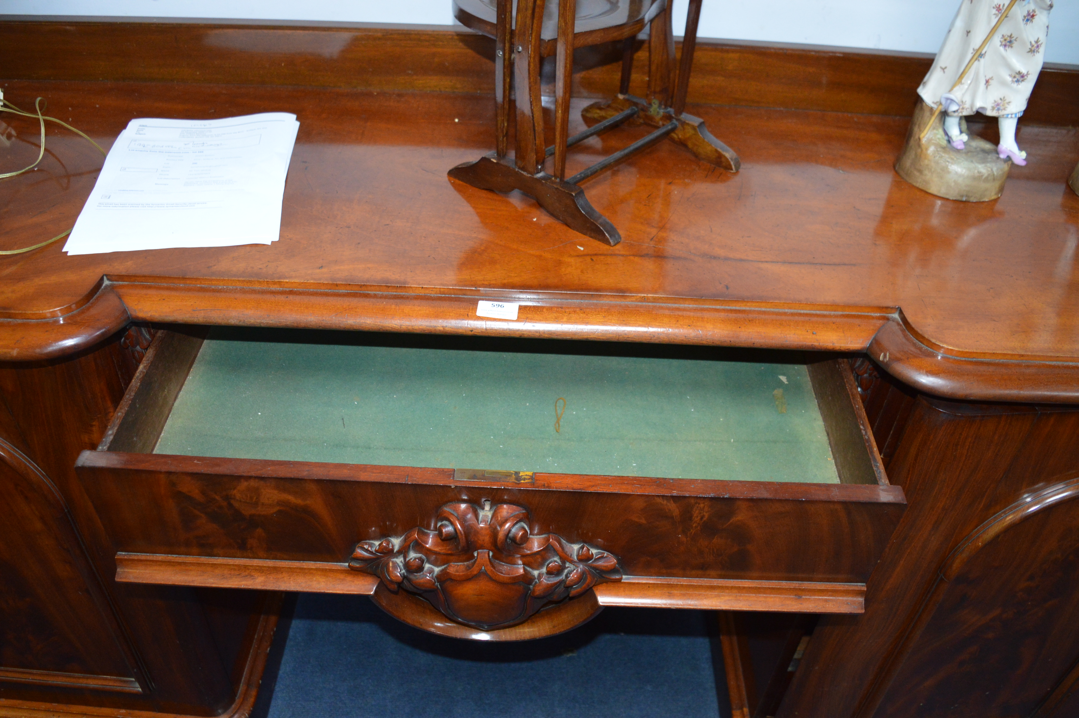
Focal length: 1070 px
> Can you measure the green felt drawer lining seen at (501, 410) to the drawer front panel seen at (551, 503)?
Around 20.0 centimetres.
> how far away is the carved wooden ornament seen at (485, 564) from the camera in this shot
Around 97.8 centimetres.
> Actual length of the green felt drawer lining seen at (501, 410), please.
Around 67.5 centimetres.
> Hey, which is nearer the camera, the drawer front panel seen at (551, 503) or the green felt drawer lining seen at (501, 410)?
The drawer front panel.
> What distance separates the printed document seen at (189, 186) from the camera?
Around 112.0 centimetres.
